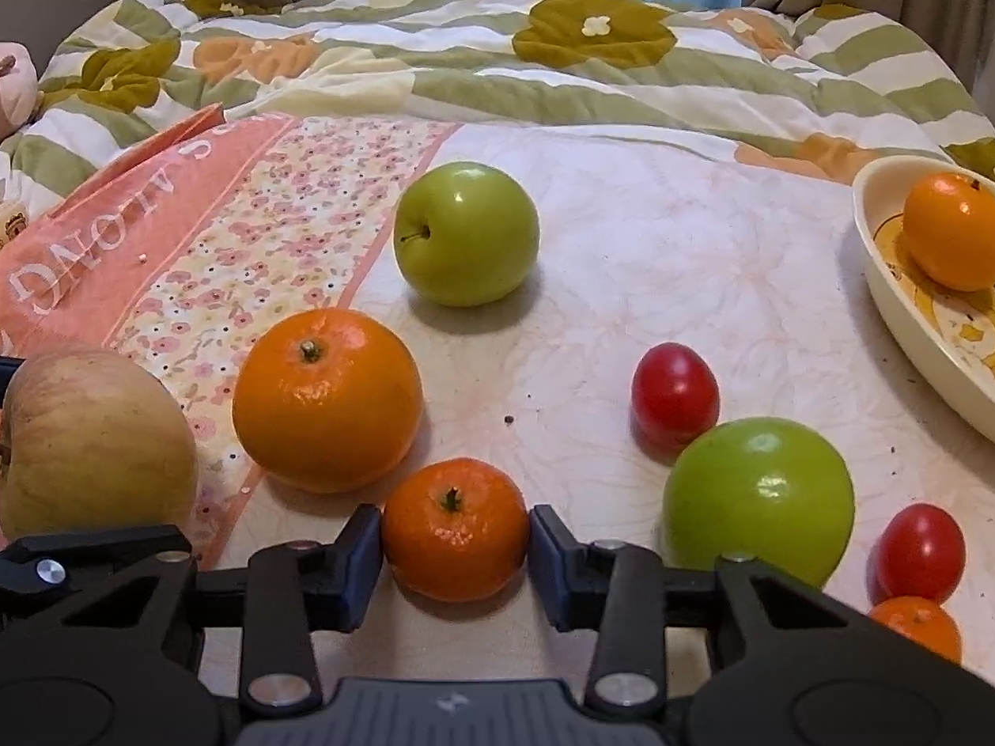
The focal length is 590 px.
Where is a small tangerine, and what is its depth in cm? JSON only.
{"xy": [455, 538], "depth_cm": 12.7}
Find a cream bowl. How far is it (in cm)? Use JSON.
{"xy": [931, 351], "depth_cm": 15.8}
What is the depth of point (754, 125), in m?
0.63
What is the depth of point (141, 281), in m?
0.27
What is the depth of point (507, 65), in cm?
77.2
